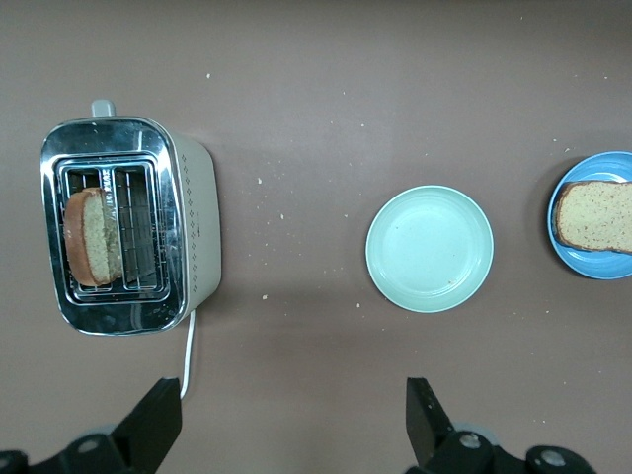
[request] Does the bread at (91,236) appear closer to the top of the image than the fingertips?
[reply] Yes.
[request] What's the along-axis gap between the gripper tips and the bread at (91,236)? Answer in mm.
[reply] Estimated 231 millimetres.
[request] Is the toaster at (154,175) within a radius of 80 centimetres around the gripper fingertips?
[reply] Yes.
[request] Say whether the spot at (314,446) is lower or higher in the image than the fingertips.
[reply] The spot at (314,446) is lower in the image.
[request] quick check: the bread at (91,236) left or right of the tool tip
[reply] Confirmed: left.
